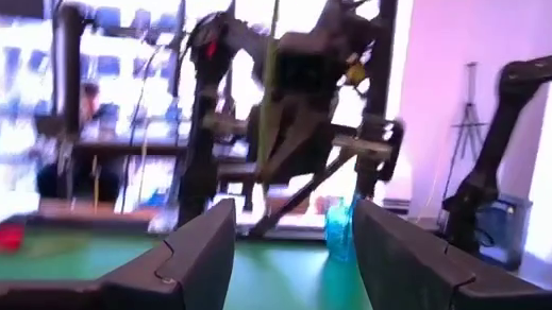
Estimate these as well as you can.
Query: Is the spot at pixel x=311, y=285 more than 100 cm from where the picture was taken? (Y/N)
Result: N
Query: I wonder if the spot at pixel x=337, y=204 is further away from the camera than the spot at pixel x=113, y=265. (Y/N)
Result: Y
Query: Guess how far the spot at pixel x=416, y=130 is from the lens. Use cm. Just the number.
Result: 329.9
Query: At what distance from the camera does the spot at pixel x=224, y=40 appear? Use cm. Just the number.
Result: 56.5
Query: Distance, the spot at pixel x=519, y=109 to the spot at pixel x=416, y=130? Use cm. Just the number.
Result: 271.9
